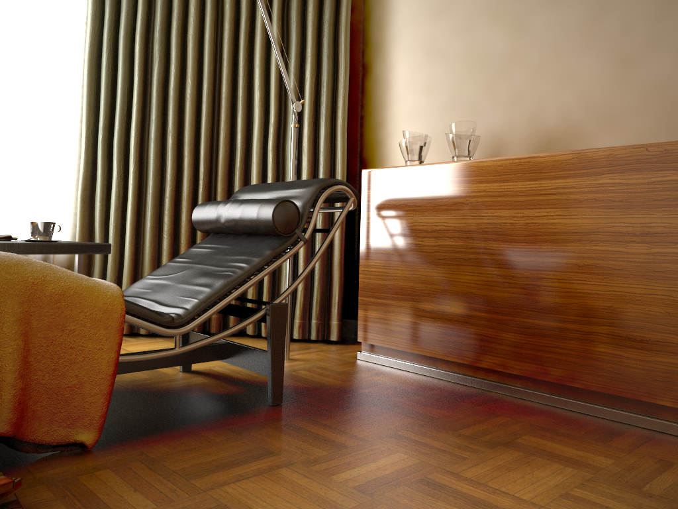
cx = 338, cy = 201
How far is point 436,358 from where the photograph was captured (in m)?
2.45

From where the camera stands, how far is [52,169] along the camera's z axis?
129 inches

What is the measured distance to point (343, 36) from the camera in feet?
10.7

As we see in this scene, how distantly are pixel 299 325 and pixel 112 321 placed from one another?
163 centimetres

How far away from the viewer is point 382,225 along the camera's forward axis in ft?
8.79

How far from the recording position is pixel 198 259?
2.23m

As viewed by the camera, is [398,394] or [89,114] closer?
[398,394]

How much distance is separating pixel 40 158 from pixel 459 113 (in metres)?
2.26

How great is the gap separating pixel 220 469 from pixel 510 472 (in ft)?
2.35

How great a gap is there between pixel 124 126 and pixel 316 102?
3.54ft

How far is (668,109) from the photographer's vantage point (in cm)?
224

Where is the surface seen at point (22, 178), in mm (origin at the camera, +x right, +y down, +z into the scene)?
(-1697, -124, 3132)

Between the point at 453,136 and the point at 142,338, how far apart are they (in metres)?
1.95

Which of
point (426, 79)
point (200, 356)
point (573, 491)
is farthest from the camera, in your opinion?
point (426, 79)

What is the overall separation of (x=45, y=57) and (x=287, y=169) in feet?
4.81

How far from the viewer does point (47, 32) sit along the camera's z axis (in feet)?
10.6

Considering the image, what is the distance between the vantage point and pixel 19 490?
1274 mm

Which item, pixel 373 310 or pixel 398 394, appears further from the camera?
pixel 373 310

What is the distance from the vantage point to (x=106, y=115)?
3.26 m

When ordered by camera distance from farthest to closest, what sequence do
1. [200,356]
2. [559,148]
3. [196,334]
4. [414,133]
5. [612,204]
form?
1. [414,133]
2. [559,148]
3. [196,334]
4. [200,356]
5. [612,204]

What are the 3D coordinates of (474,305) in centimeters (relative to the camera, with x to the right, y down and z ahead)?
(53, 41, 230)

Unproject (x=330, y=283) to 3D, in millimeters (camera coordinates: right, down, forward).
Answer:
(-49, 451, 3212)
